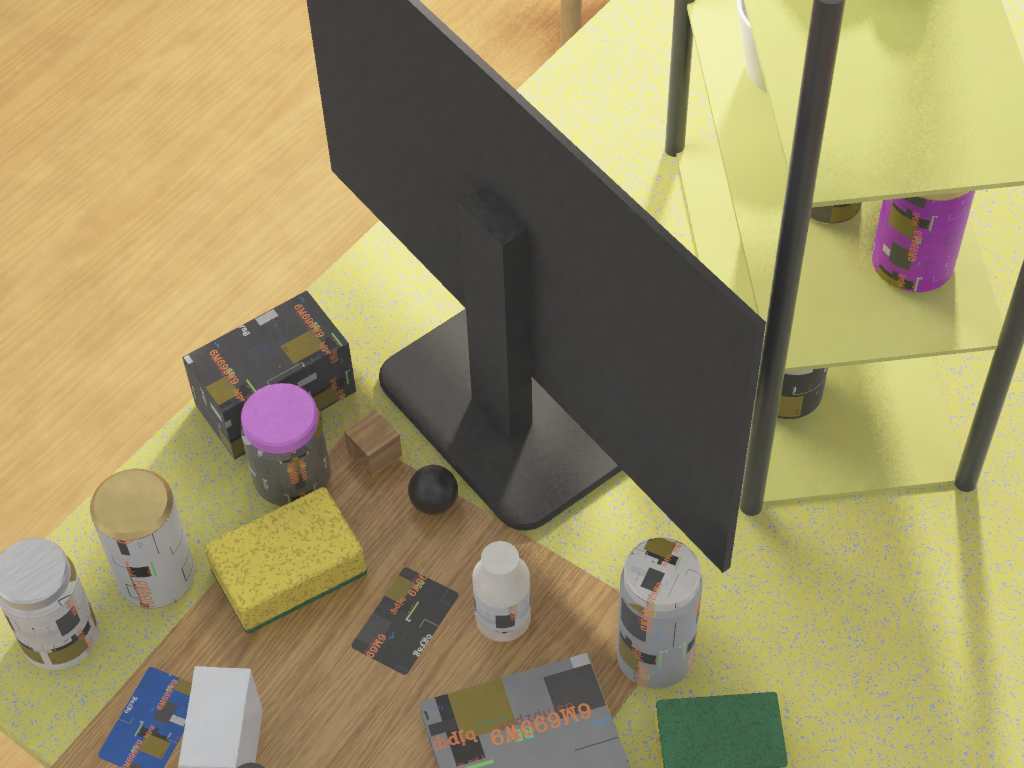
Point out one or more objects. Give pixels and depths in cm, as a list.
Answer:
- can (143, 537): 154.8 cm

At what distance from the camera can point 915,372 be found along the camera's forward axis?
175.6cm

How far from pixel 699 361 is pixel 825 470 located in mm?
355

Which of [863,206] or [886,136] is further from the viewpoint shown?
[863,206]

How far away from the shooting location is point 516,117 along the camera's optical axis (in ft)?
4.644

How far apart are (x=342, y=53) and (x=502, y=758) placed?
586 millimetres

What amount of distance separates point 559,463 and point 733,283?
0.839 ft

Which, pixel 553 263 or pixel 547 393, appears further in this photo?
pixel 547 393

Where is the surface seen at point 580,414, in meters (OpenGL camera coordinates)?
(0.056, -0.025, -1.627)

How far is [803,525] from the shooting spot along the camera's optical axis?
1.677m

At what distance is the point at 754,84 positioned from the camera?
1.685 m

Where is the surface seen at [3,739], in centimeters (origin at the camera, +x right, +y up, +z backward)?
(-61.2, -42.8, -237.6)

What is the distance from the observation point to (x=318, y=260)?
2.777m

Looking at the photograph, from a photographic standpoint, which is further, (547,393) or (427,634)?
(547,393)

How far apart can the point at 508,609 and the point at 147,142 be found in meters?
1.535

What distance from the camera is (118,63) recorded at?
2999 mm

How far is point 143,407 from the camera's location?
8.672ft

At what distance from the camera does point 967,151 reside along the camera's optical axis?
1378 millimetres
